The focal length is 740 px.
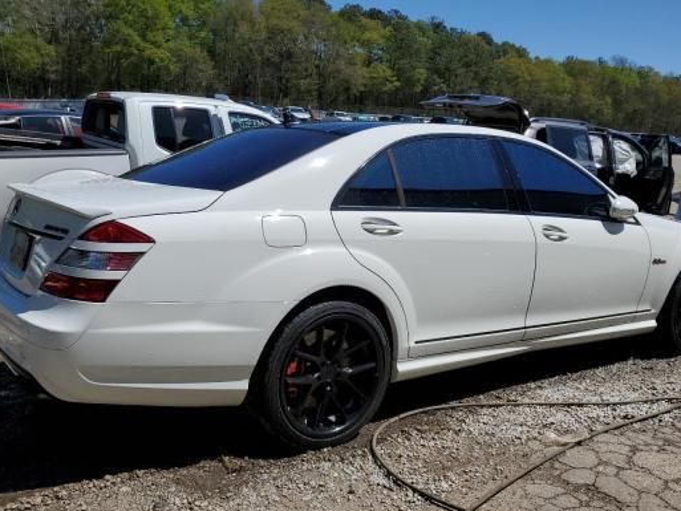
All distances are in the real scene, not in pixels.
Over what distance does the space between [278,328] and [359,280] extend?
0.46 metres

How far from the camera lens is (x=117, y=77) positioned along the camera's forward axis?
72.0 metres

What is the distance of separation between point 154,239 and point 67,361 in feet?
1.95

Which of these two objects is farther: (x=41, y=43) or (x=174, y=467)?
(x=41, y=43)

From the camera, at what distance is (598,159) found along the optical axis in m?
11.6

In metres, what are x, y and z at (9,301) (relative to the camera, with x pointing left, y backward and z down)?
(1.45, -3.26, 0.20)

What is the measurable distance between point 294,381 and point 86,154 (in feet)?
15.1

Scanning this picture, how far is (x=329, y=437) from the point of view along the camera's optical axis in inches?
139

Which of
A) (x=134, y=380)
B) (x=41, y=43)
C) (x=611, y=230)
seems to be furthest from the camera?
(x=41, y=43)

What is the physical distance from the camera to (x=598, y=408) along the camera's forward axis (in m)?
4.32

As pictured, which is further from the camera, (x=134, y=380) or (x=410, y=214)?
(x=410, y=214)

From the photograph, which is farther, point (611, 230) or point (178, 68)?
point (178, 68)

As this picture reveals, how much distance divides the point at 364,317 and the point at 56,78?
73.8m

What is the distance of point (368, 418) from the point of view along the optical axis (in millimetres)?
3670

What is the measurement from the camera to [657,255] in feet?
16.5

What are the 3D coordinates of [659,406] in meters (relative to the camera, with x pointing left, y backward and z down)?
(-1.91, -4.38, 0.91)

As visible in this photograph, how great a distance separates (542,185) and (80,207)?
8.76 ft

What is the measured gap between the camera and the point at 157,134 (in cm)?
803

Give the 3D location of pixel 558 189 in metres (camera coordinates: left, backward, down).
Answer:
(-1.34, -4.55, -0.41)

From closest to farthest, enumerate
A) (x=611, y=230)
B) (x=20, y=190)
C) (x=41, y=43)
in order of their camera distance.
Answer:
1. (x=20, y=190)
2. (x=611, y=230)
3. (x=41, y=43)

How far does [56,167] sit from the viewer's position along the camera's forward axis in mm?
6809

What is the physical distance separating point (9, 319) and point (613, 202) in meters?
3.61

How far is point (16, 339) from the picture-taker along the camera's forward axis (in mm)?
3159
